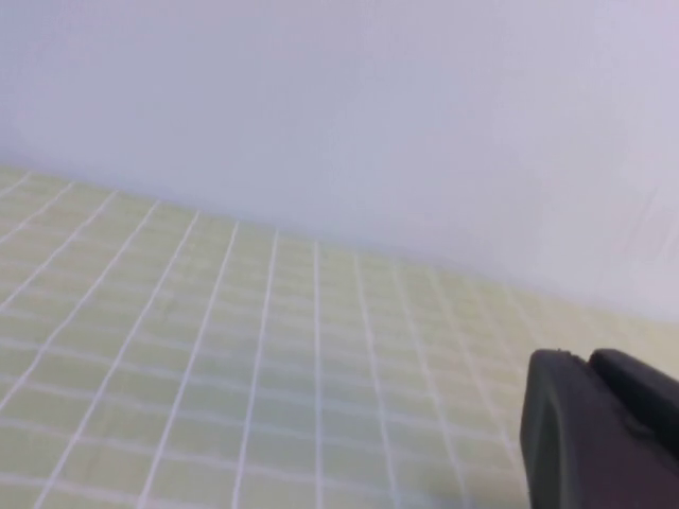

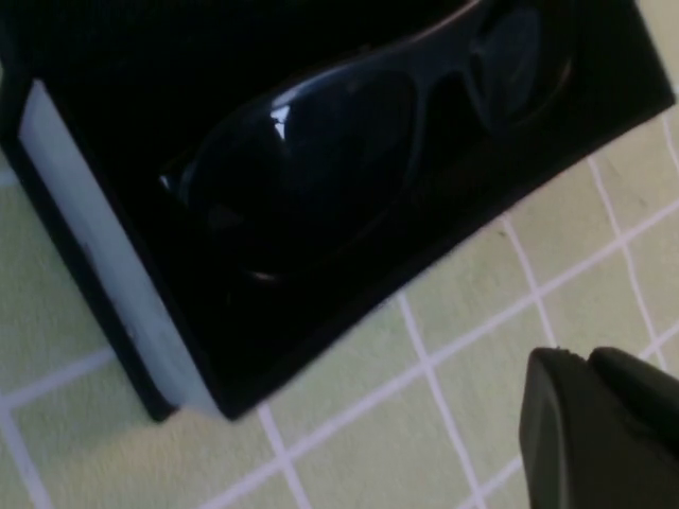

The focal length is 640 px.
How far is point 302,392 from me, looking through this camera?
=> The depth is 15.1 centimeters.
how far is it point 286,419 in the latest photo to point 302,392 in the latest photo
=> That's roughly 0.7 centimeters.
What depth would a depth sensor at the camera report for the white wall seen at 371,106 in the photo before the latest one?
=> The depth is 72.2 centimeters.
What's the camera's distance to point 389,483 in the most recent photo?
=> Approximately 16.1 centimeters.
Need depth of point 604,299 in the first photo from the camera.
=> Somewhere near 82.3 centimeters.
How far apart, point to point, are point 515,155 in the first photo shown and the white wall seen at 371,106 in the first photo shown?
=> Roughly 17.7 centimeters.
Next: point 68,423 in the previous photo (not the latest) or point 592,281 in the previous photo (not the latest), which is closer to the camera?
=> Point 68,423 in the previous photo (not the latest), I think.
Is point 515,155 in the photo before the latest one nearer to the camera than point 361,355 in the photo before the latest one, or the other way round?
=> Point 361,355 in the photo before the latest one is closest.
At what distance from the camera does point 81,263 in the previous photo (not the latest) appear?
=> It's 57.5 centimeters away.
